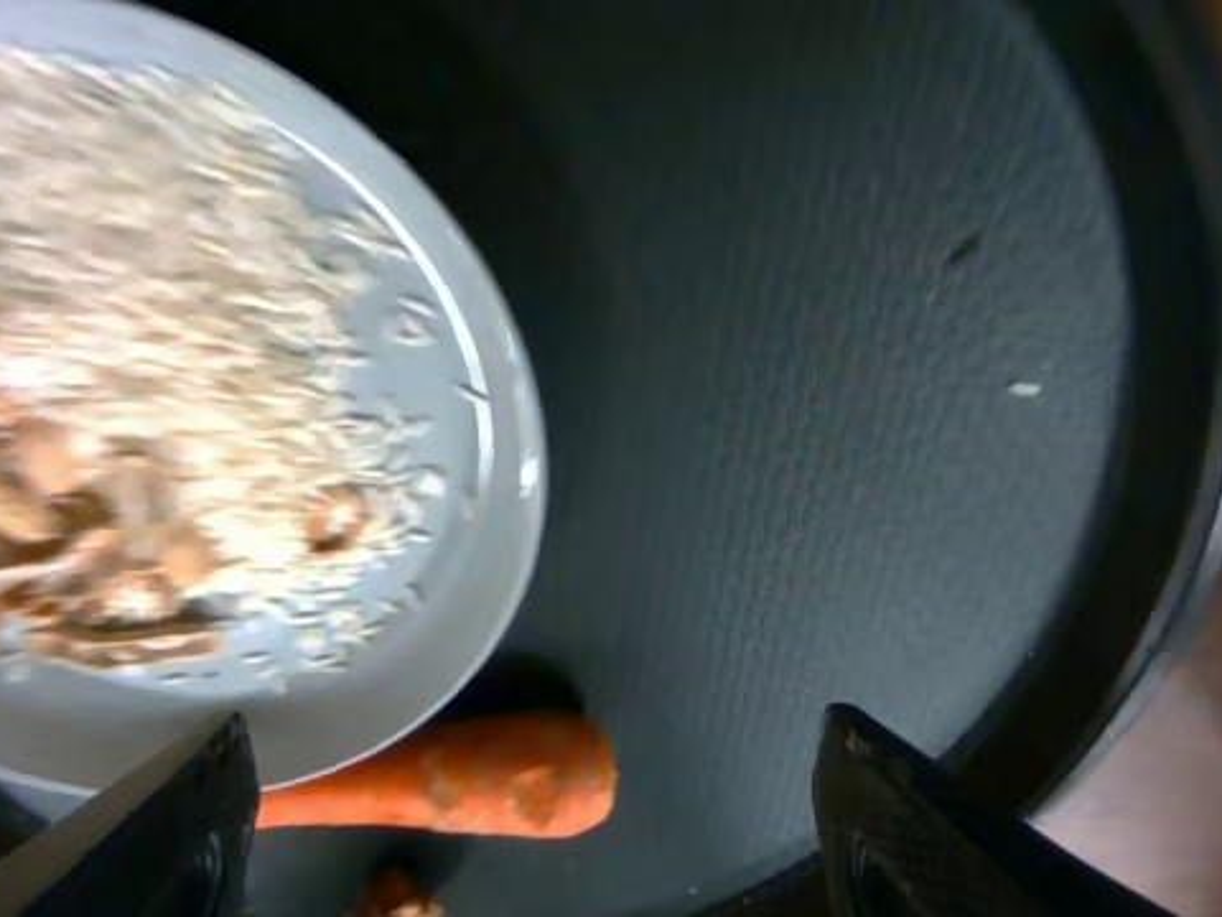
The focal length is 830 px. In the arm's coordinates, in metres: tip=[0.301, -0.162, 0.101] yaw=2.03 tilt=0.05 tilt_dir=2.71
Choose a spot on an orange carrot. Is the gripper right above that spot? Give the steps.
Orange carrot: pixel (477, 780)
Where the gripper would land: (523, 449)
Error right in the picture ≈ -0.012 m
Error up in the picture ≈ -0.089 m
Picture right, in the arm's axes = (cos(yaw), sin(yaw)) = (cos(2.03), sin(2.03)) = (-0.443, 0.896)
Picture up, in the arm's axes = (-sin(yaw), cos(yaw)) = (-0.896, -0.443)
Move = error right × picture right + error up × picture up = -0.012 × (-0.443, 0.896) + (-0.089) × (-0.896, -0.443) = (0.085, 0.029) m
Target = tip + move = (0.301, -0.162) + (0.085, 0.029) = (0.386, -0.133) m
Distance to move = √(0.085² + 0.029²) = 0.090 m
Lined up (within 0.02 m)? 0.090 ≥ 0.02, so no
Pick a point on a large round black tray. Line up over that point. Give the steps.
Large round black tray: pixel (821, 383)
Where the gripper would land: (523, 449)
Error right in the picture ≈ 0.070 m
Error up in the picture ≈ 0.007 m
Picture right, in the arm's axes = (cos(yaw), sin(yaw)) = (cos(2.03), sin(2.03)) = (-0.443, 0.896)
Picture up, in the arm's axes = (-sin(yaw), cos(yaw)) = (-0.896, -0.443)
Move = error right × picture right + error up × picture up = 0.070 × (-0.443, 0.896) + 0.007 × (-0.896, -0.443) = (-0.037, 0.060) m
Target = tip + move = (0.301, -0.162) + (-0.037, 0.060) = (0.264, -0.102) m
Distance to move = √((-0.037)² + 0.060²) = 0.070 m
Already lined up (within 0.02 m)? 0.070 ≥ 0.02, so no
